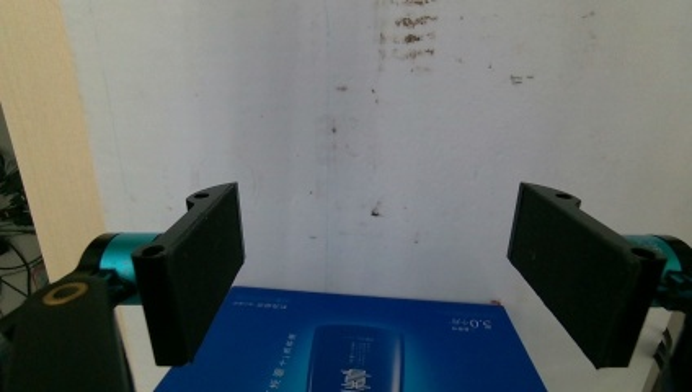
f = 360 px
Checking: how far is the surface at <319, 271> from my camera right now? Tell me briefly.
Roughly 319 millimeters from the viewpoint.
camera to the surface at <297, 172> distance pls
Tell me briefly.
The camera is 292 millimeters from the surface at <297, 172>.
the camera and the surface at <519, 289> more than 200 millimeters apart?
yes
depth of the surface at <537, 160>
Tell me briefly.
274 millimeters, roughly.
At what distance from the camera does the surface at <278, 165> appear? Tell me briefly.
Maybe 291 millimeters.
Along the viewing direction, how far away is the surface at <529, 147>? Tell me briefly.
Approximately 271 millimeters.
